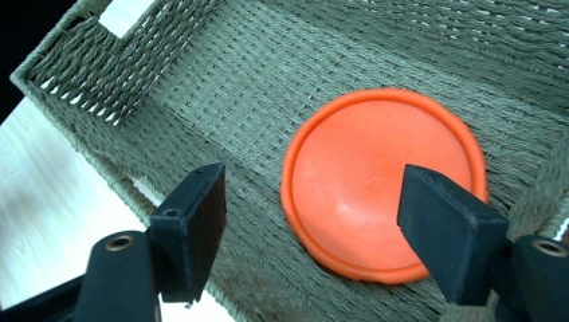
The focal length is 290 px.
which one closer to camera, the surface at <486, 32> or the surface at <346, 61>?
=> the surface at <486, 32>
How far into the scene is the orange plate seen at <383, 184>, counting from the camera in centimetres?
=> ~22.1 centimetres
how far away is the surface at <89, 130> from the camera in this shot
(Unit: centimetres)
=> ~24.7 centimetres
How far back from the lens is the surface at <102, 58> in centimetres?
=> ~29.7 centimetres
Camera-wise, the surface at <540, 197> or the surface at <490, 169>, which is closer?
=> the surface at <540, 197>
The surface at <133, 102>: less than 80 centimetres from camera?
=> yes
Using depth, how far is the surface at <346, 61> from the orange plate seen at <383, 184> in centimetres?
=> ~13.4 centimetres
